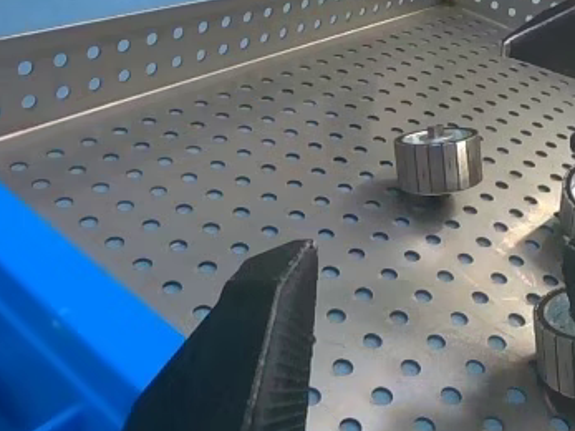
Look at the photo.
How far is pixel (77, 304) from me, looking through this camera in mm?
Answer: 126 mm
Length of the straight line joining pixel (140, 213) and pixel (509, 416) in mm?
Answer: 147 mm
From the viewpoint of this shot, is pixel (229, 315) under 160 mm away? Return a boolean.
Answer: True
distance from camera to pixel (393, 312) in mm?
Answer: 217 mm
